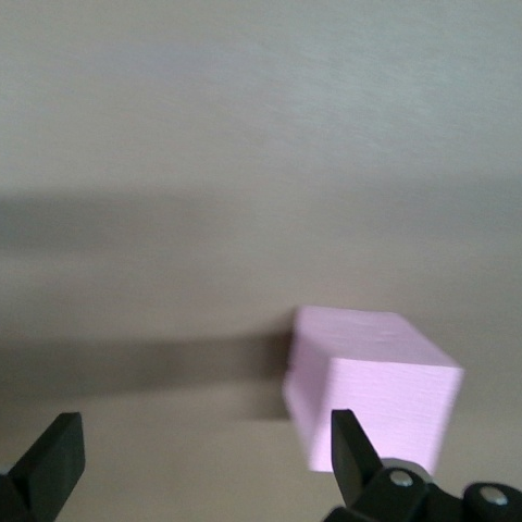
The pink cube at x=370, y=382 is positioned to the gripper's right.
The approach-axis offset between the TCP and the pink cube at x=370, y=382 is 2 centimetres.
